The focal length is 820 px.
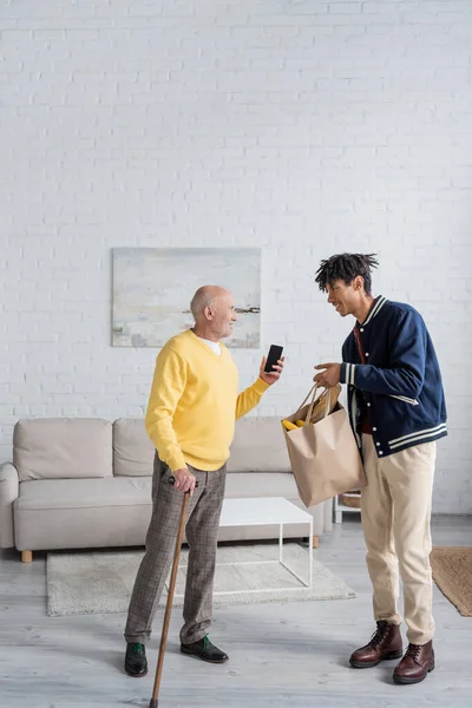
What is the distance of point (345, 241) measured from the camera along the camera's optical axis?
5625 millimetres

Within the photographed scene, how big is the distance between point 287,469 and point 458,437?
4.41ft

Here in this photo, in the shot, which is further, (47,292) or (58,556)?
(47,292)

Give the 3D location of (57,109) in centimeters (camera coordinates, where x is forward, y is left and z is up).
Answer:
(551, 121, 165)

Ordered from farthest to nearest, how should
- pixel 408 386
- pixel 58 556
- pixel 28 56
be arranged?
1. pixel 28 56
2. pixel 58 556
3. pixel 408 386

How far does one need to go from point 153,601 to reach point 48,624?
747mm

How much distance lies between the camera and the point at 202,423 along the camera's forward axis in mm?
2865

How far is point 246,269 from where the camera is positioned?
18.3ft

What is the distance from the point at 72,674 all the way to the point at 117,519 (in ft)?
5.22

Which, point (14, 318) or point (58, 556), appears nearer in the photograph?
point (58, 556)

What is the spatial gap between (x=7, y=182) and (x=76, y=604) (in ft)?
9.99

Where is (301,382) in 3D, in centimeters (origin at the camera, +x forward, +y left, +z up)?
(566, -45, -20)

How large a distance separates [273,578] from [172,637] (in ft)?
3.15

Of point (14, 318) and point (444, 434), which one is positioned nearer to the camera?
point (444, 434)

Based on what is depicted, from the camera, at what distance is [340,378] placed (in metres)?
2.84

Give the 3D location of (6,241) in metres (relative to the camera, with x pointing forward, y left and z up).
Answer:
(5.52, 1.55, 0.76)

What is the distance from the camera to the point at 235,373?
3.02 meters

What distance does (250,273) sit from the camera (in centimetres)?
559

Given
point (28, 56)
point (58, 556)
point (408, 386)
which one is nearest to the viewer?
point (408, 386)

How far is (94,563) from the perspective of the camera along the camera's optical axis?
14.4 ft

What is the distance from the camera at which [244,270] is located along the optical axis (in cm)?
559

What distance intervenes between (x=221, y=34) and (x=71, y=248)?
1767 millimetres

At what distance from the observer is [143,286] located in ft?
18.3
